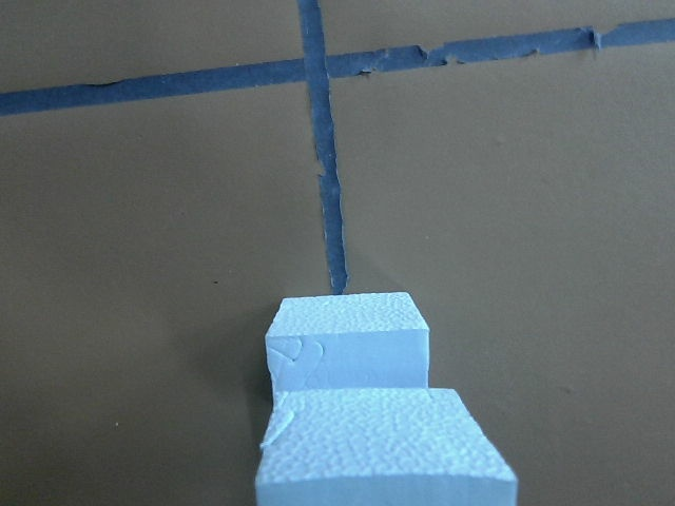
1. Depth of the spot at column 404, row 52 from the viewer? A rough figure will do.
Around 220 mm.
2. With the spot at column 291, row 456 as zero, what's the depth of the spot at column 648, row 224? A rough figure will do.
111 mm farther.
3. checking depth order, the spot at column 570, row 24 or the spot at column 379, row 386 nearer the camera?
the spot at column 379, row 386
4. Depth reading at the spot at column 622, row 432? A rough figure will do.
Roughly 245 mm.
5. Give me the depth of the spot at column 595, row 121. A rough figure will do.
About 225 mm.
